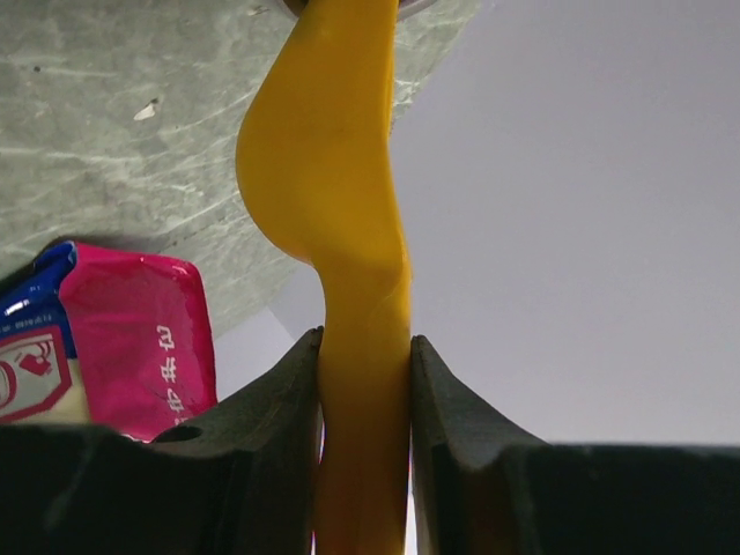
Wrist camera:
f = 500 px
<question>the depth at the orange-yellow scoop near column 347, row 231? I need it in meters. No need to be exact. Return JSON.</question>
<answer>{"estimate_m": 0.12}</answer>
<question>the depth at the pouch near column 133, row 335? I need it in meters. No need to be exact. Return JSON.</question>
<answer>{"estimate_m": 0.28}</answer>
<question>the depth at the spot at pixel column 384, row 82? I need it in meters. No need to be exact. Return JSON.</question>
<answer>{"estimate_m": 0.12}</answer>
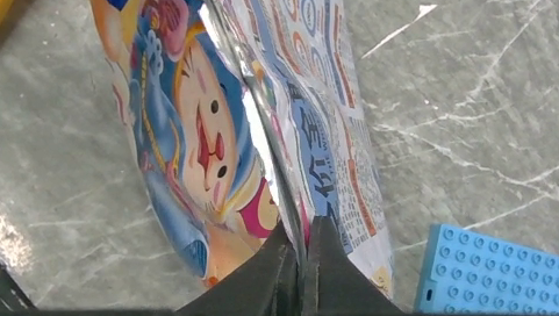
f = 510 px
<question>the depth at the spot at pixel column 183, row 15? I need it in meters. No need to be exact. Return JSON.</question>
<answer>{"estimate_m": 0.22}</answer>
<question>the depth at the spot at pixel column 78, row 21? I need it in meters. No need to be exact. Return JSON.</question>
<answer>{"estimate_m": 0.41}</answer>
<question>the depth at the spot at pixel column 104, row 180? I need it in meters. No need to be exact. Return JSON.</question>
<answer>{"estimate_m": 0.40}</answer>
